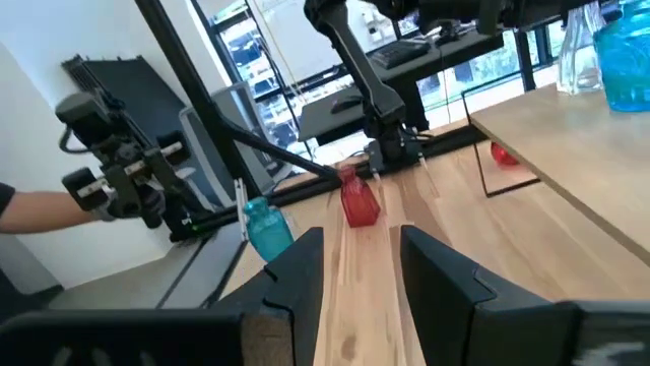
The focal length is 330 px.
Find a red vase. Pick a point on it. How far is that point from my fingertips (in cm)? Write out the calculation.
Where the fingertips would meet: pixel (363, 239), depth: about 10.9 cm
Red vase: pixel (362, 208), depth: about 59.8 cm
Ahead = object depth - fingertip depth = 59.8 - 10.9 = 48.9 cm
Right of the fingertips: about 4.4 cm
Down from the fingertips: about 2.8 cm
Straight-line distance = sqrt(ahead^2 + right^2 + down^2) = sqrt(48.9^2 + 4.4^2 + 2.8^2) = 49.2 cm
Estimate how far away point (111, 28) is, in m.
3.11
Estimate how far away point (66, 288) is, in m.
3.41
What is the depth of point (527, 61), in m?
2.43
